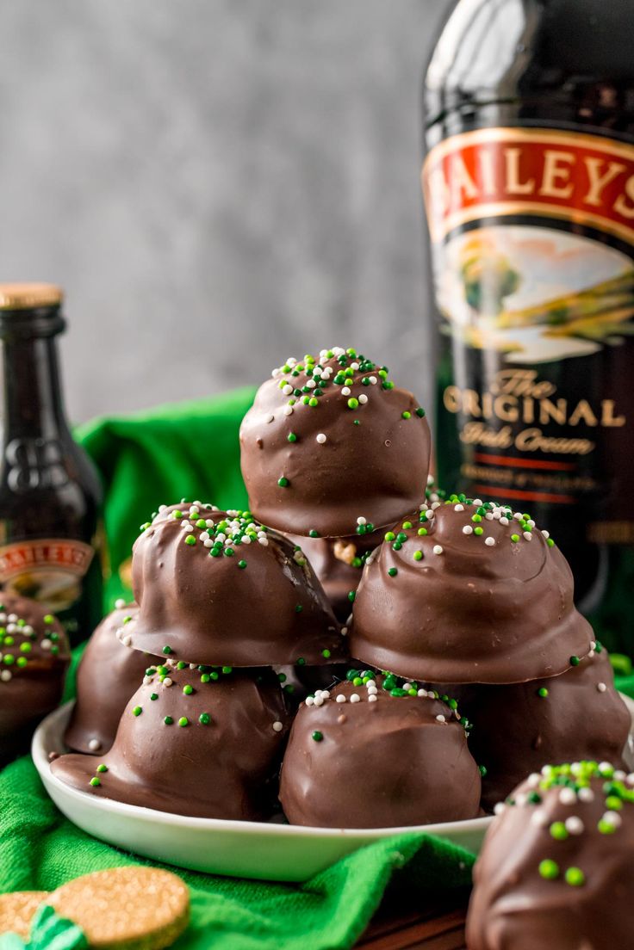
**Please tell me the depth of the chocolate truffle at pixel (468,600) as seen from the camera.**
37.1 cm.

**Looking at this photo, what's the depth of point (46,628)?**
45.0 cm.

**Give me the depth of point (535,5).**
48.6 cm.

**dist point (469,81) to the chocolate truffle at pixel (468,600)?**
18.5 cm.

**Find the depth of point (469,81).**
49.5 cm.

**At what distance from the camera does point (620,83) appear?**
47.6 cm.

